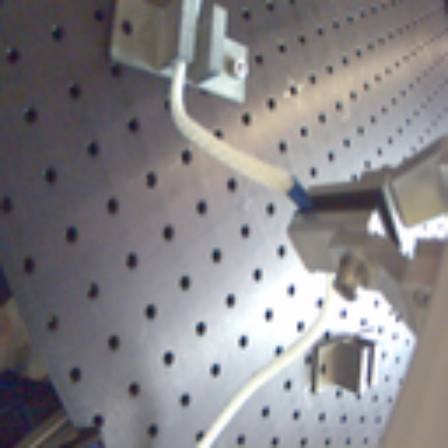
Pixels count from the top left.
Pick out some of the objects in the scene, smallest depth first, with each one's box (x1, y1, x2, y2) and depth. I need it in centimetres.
1. metal bracket: [112, 0, 248, 102], 19.0 cm
2. metal bracket: [312, 336, 378, 392], 28.7 cm

